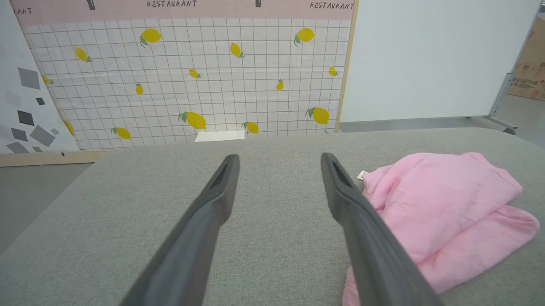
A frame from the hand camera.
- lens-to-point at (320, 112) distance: 101 centimeters
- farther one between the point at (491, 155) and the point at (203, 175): the point at (491, 155)
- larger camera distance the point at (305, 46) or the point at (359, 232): the point at (305, 46)
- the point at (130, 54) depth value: 80 centimeters
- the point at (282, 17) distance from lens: 79 centimeters
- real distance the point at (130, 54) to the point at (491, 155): 115 centimeters
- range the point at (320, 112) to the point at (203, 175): 77 centimeters
